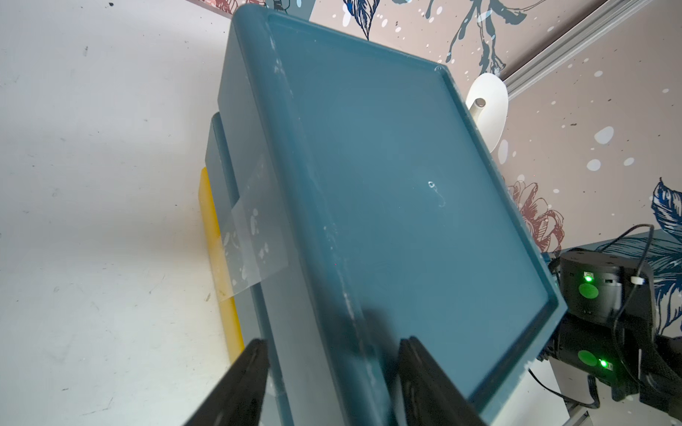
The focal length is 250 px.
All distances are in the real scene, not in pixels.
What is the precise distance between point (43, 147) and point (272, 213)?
11.50 inches

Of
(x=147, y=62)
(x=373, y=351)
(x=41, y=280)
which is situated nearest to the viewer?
(x=373, y=351)

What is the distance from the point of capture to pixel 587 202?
58.2cm

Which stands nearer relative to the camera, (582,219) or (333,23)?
(333,23)

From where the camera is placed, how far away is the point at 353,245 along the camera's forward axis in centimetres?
10.9

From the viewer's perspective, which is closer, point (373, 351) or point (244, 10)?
point (373, 351)

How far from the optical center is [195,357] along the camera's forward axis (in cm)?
24.2

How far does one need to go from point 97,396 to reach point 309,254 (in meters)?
0.25

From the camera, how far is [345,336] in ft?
0.27

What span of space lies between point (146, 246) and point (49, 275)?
69 mm

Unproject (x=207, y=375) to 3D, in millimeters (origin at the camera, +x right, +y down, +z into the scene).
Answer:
(-130, 147, 242)

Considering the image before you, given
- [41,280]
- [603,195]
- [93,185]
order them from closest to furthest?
[41,280] < [93,185] < [603,195]

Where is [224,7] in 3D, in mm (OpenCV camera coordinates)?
(-207, -341, 427)

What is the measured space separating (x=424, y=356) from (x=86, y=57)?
433 mm

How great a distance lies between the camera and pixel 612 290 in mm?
240

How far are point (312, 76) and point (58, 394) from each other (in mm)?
292

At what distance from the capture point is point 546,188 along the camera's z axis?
643 millimetres

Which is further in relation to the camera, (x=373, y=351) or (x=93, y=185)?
(x=93, y=185)

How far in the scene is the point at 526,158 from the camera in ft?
2.23

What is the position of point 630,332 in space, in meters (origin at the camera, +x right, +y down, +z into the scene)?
(0.263, 0.101, 0.236)

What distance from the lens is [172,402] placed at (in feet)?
0.73

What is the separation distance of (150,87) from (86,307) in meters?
0.24

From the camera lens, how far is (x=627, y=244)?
52.7 cm
